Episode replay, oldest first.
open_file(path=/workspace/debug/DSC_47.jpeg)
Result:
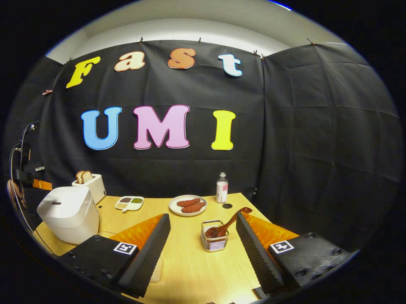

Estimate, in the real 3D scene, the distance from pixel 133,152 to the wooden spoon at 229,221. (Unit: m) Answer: 0.712
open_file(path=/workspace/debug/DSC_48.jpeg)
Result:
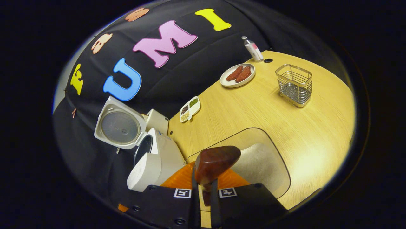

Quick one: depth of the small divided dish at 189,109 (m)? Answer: 0.575
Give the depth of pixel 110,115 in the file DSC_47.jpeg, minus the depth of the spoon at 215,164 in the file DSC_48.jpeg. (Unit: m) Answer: 0.632
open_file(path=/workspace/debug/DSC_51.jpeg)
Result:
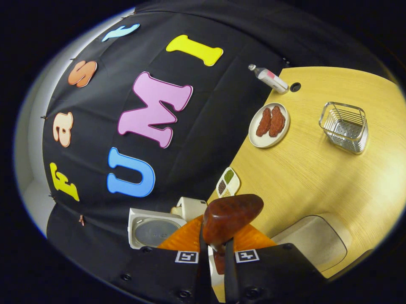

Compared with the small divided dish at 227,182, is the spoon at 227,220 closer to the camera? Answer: yes
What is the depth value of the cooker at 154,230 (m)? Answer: 0.400
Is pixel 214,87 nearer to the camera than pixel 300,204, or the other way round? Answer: pixel 300,204
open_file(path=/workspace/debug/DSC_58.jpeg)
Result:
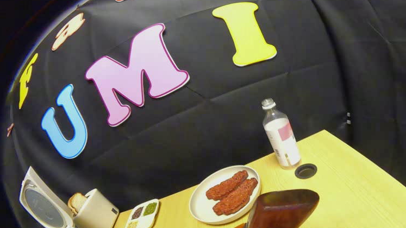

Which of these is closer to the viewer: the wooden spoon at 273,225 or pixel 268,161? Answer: wooden spoon at 273,225
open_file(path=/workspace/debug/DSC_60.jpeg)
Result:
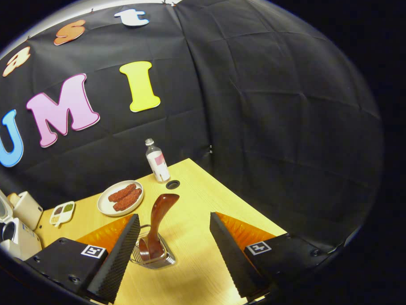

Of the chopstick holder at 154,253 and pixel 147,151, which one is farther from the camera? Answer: pixel 147,151
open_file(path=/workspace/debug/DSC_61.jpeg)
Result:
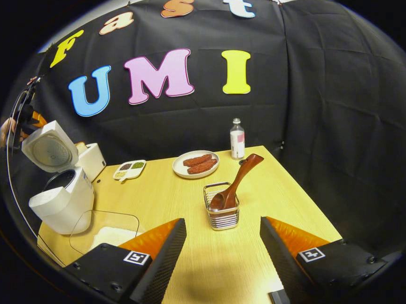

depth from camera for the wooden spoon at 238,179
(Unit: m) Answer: 0.307
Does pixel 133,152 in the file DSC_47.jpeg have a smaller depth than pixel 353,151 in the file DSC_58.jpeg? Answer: no
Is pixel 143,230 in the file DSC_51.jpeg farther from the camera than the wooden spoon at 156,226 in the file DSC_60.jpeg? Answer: yes
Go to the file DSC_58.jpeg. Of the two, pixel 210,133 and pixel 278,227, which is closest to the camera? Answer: pixel 278,227
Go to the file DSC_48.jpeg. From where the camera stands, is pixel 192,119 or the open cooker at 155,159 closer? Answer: open cooker at 155,159
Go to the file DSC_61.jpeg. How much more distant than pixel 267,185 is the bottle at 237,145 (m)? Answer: 0.167
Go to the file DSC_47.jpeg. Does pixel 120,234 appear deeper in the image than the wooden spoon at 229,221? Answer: no
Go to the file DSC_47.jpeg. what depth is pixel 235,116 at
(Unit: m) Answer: 0.950
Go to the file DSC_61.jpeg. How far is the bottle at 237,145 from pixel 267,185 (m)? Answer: 0.239
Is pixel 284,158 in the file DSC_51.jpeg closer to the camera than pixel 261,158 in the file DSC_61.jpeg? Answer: no
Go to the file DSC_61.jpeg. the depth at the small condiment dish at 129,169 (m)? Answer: 0.677
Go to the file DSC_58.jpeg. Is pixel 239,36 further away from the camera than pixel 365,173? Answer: yes
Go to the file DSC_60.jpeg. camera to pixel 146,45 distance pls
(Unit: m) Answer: 0.542
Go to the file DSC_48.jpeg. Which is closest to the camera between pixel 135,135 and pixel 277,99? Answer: pixel 277,99
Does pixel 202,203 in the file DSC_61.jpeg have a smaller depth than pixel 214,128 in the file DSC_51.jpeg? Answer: yes
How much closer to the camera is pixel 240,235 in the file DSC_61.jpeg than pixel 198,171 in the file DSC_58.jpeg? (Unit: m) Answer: 0.338
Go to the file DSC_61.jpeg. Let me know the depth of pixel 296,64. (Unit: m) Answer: 0.654
